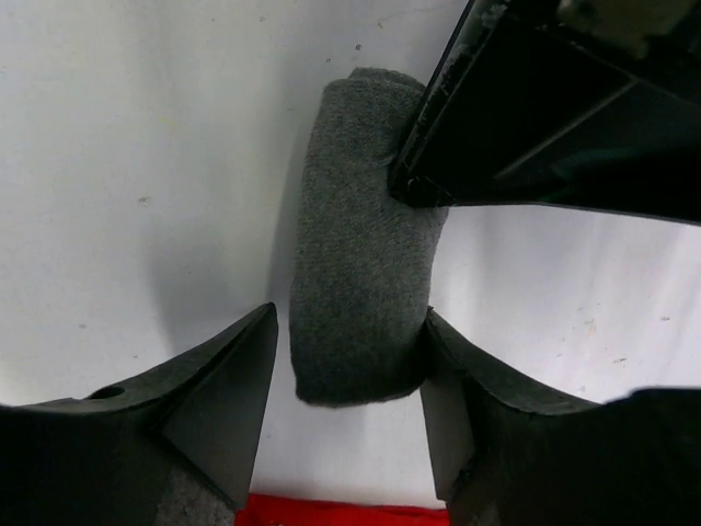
The depth at the spot at (x=23, y=357) is 13.1 centimeters.
The plain grey sock at pixel (x=356, y=296) has a depth from the camera of 12.1 centimeters.
From the viewpoint of this photo, the spot at (x=165, y=208) is 12.9 centimeters away.
The distance between the lens and the spot at (x=275, y=285) is 15.3 centimeters.
For the spot at (x=20, y=30) versus the spot at (x=59, y=270), the deeper object is the spot at (x=59, y=270).
